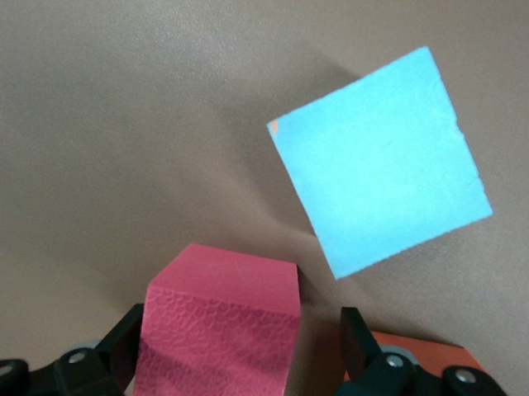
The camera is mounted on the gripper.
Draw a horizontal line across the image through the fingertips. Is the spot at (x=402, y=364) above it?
no

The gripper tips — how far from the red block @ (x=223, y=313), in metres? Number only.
0.048

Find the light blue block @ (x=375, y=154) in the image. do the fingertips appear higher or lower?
lower

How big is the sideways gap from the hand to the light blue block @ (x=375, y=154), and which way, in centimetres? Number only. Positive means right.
+4.7

